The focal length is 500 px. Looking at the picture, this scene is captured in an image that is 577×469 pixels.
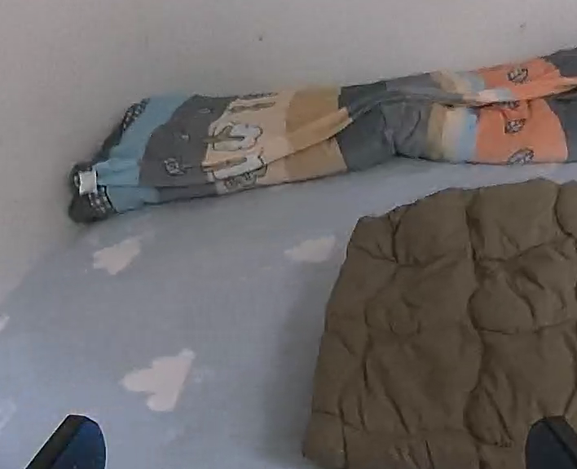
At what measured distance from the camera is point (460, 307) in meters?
0.43

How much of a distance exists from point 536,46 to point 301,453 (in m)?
1.25

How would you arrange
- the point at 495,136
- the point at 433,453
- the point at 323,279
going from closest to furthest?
1. the point at 433,453
2. the point at 323,279
3. the point at 495,136

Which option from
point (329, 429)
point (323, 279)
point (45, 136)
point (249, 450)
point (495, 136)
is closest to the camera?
point (329, 429)

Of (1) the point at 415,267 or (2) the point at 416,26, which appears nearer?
(1) the point at 415,267

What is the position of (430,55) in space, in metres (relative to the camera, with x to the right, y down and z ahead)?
(0.387, -0.504, 1.301)

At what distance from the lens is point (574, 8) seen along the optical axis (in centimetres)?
111.8

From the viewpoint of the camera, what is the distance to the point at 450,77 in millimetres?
1026

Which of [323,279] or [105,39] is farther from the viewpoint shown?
[105,39]

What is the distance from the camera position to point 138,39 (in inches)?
55.43

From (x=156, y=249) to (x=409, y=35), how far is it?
89.1cm

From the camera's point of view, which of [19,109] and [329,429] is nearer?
[329,429]

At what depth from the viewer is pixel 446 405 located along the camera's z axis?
37.4cm

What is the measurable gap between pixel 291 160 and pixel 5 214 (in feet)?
1.95

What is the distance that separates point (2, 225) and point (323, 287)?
67.0cm

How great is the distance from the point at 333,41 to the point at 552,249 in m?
1.07

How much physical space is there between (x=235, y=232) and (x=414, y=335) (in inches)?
19.95

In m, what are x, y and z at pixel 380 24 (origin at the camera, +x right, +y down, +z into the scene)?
(0.247, -0.580, 1.287)

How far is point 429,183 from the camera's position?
2.891ft

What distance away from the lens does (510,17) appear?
3.888 feet

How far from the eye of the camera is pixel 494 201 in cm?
49.6

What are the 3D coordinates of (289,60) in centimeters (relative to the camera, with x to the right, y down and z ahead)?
(0.0, -50.1, 139.4)

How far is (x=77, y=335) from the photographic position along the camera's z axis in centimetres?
72.6
